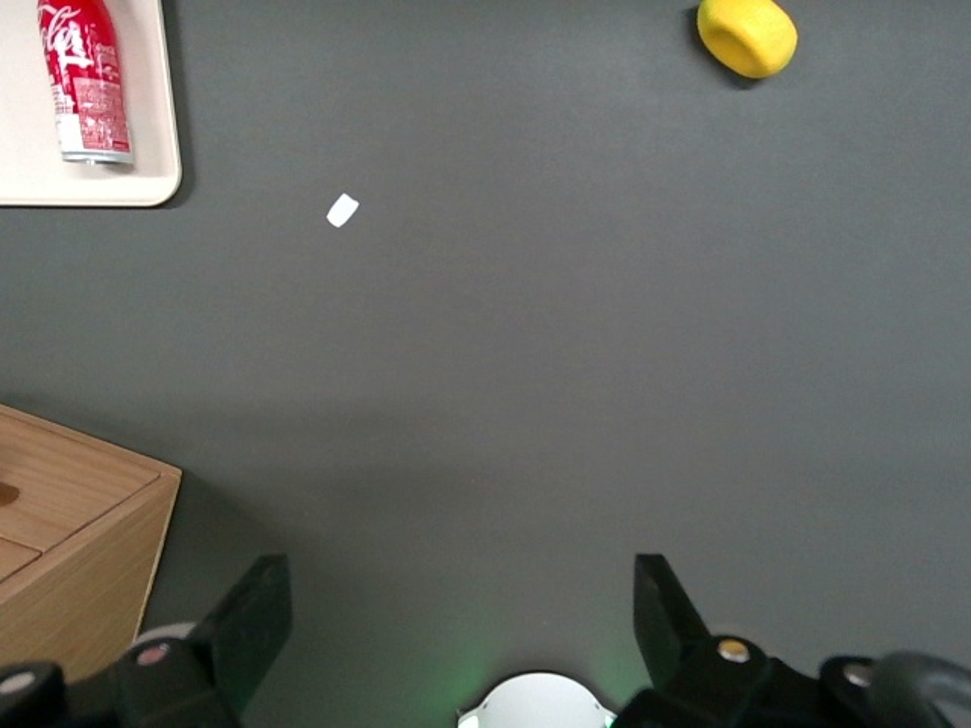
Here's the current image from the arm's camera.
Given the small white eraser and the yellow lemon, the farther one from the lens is the small white eraser.
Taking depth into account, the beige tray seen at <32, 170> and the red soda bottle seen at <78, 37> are 5.5 in apart.
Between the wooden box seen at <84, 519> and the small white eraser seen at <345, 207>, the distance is 13.8 in.
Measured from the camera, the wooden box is 19.3 in away.
